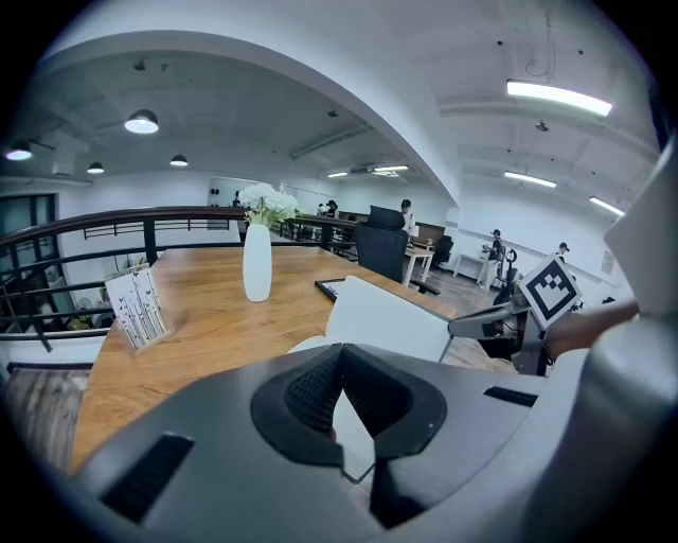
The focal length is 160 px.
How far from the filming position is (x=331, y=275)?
0.71 m

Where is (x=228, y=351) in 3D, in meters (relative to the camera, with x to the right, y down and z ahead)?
(-0.202, 0.152, 0.237)

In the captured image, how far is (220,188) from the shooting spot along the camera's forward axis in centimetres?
451.9

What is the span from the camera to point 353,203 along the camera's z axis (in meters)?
5.79

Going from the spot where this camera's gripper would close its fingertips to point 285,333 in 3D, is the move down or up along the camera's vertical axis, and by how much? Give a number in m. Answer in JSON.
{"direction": "down", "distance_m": 0.087}

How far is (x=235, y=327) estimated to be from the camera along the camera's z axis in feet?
0.98

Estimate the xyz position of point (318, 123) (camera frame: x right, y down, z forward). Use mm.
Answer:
(-526, -3603, 3172)

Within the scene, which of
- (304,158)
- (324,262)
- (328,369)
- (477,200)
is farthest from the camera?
(304,158)

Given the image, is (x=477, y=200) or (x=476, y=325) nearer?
(x=476, y=325)

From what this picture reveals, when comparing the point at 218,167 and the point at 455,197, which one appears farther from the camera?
the point at 218,167

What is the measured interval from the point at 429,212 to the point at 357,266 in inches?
203.55

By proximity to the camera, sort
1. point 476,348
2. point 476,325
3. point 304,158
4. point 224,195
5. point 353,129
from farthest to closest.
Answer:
point 304,158 > point 224,195 > point 353,129 > point 476,348 > point 476,325

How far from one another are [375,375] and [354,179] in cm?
676.0

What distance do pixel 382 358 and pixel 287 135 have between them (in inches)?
222.03

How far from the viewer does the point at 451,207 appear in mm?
4299

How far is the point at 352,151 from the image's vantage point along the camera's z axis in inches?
176.83

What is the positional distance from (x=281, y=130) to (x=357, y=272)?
506.2 centimetres

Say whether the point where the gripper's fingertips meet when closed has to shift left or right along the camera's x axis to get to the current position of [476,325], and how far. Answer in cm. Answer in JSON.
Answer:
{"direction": "right", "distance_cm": 18.8}

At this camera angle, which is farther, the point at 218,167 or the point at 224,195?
the point at 224,195

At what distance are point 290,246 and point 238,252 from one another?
396 mm

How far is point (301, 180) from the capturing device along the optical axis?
5.90 m

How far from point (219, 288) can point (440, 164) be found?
3732 millimetres

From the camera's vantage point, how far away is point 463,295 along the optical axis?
9.871 feet

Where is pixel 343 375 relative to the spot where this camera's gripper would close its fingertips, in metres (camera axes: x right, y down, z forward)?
(-0.005, 0.020, -0.014)

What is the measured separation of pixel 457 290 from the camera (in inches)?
129.08

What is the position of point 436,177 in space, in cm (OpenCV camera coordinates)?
(184.3, -171.1, 252.1)

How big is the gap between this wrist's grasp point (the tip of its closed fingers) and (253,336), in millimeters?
271
